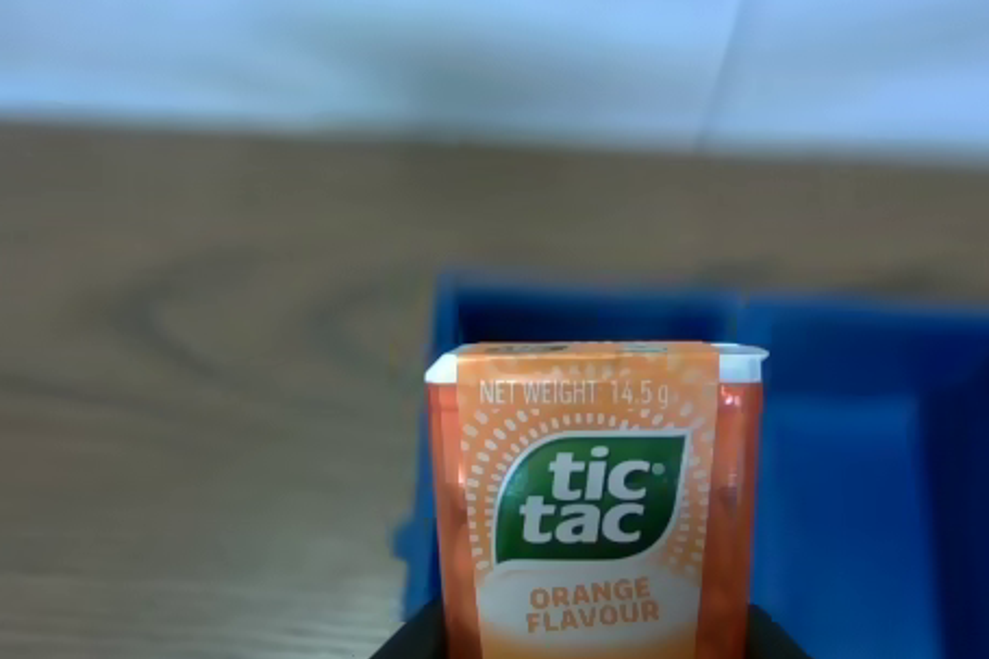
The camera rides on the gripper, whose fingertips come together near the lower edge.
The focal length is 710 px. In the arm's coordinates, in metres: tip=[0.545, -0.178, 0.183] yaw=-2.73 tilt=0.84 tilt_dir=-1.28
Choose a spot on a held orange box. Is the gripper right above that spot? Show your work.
Held orange box: at (598, 518)
Where the gripper would land: (584, 649)
Offset right in the picture ≈ -0.001 m
Offset up in the picture ≈ 0.012 m
Picture right, in the arm's axes = (cos(yaw), sin(yaw)) = (cos(-2.73), sin(-2.73)) = (-0.916, -0.400)
Picture up, in the arm's axes = (-sin(yaw), cos(yaw)) = (0.400, -0.916)
Move = offset right * picture right + offset up * picture up = -0.001 * (-0.916, -0.400) + 0.012 * (0.400, -0.916) = (0.006, -0.011) m
New position = tip + move = (0.545, -0.178) + (0.006, -0.011) = (0.551, -0.189) m
Length of the move = sqrt(0.006^2 + (-0.011)^2) = 0.013 m
Lined up (within 0.02 m)? 0.013 < 0.02, so yes
